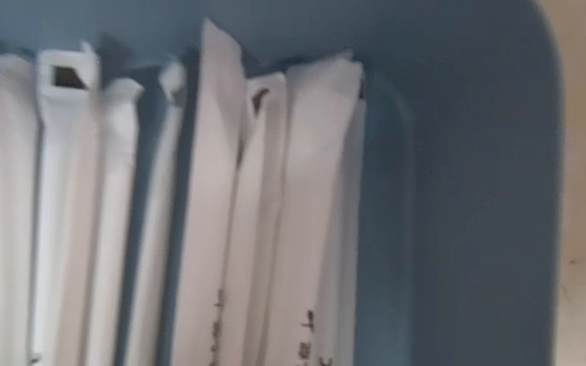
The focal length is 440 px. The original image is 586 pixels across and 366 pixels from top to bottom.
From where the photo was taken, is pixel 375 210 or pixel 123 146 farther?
pixel 375 210

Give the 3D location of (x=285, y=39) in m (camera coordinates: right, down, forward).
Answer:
(-0.003, -0.033, 0.118)

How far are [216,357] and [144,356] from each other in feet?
0.061

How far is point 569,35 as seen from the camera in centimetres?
14.9

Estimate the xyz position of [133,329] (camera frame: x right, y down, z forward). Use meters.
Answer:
(-0.041, 0.035, 0.104)

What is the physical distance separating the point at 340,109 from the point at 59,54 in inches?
2.86

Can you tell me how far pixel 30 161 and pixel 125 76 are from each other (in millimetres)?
32

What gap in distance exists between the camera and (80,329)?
0.102m

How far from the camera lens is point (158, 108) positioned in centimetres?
11.4

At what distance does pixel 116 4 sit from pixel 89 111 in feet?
0.079

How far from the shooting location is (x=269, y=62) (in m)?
0.124

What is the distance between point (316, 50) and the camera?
12.3 cm

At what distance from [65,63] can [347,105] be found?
0.073 metres

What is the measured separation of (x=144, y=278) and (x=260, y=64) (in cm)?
6.1

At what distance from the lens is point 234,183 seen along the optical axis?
113mm

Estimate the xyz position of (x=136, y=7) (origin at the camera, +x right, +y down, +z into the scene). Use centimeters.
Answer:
(-3.7, -3.7, 10.2)

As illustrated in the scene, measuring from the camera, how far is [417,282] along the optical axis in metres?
0.127

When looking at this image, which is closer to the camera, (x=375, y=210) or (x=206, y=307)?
(x=206, y=307)

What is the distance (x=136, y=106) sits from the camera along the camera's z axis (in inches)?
4.40

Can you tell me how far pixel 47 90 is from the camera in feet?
0.344
